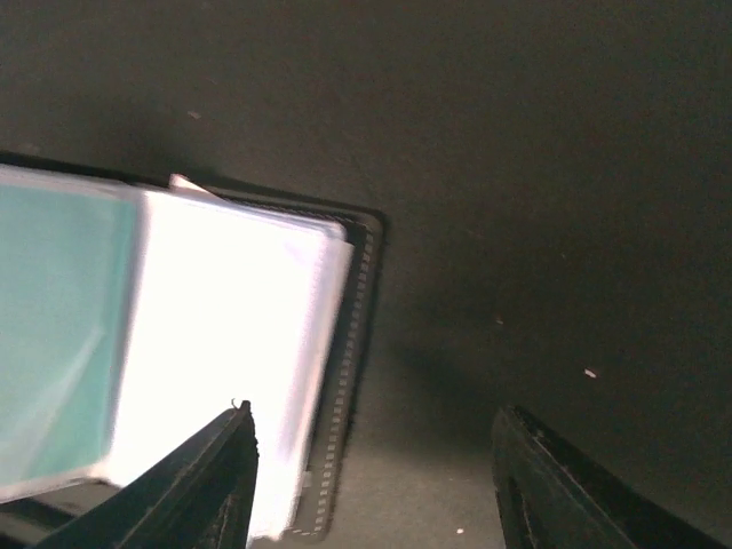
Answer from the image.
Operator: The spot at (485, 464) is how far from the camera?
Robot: 13.5 cm
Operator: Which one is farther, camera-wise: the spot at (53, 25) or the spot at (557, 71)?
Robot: The spot at (53, 25)
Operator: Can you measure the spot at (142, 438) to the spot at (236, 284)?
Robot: 6.3 cm
